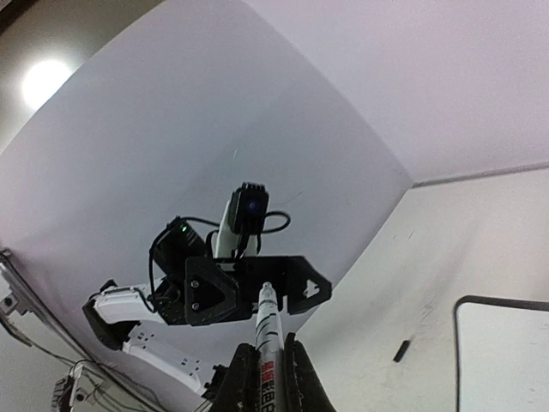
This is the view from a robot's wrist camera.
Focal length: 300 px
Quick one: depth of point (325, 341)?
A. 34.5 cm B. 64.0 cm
B
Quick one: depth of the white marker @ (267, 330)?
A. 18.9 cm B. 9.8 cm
B
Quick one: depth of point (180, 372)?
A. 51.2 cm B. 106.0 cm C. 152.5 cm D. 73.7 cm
A
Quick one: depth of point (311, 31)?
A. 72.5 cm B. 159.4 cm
A
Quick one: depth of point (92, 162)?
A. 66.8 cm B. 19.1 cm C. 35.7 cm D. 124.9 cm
A
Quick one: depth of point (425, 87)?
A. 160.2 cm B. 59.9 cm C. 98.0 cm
B
